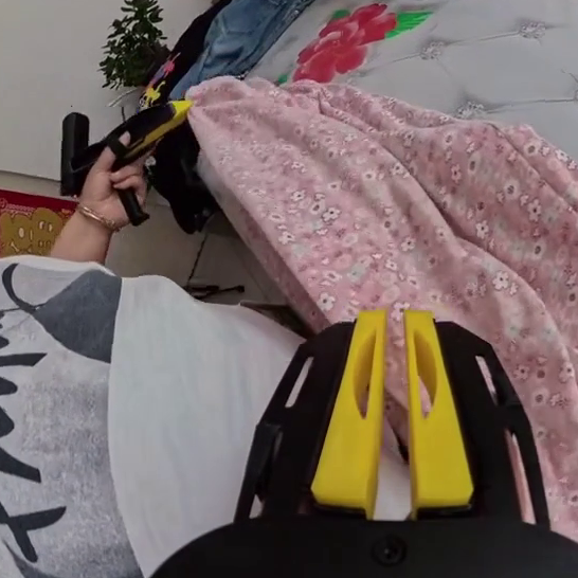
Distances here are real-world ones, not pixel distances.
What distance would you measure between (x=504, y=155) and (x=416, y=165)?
7.2cm

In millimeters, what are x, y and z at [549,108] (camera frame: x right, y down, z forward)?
(211, -171, 166)

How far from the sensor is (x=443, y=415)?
0.07 meters

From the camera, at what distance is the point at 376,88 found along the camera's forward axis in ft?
1.03

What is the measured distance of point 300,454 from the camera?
66 mm

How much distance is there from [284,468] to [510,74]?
355mm

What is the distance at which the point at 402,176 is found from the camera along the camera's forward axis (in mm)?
221

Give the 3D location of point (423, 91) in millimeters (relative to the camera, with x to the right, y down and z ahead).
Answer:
(131, -221, 265)

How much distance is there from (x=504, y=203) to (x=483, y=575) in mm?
211

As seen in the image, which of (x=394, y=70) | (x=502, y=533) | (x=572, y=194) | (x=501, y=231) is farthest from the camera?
(x=394, y=70)

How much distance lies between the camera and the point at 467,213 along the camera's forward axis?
18.9 centimetres

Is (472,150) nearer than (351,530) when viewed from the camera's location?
No

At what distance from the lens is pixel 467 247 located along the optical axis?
0.18 metres

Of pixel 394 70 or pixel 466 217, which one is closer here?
pixel 466 217

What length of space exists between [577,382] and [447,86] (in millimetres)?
306

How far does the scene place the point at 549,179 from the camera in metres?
0.14

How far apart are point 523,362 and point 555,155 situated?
0.479 ft

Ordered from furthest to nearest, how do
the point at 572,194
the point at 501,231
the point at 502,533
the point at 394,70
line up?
1. the point at 394,70
2. the point at 501,231
3. the point at 572,194
4. the point at 502,533

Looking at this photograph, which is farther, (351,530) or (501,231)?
(501,231)

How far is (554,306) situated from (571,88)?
212mm

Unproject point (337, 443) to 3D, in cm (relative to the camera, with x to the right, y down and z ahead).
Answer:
(1.0, 3.8, 6.6)

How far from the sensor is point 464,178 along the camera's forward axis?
185 mm

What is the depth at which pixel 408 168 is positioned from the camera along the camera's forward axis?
22.3 cm
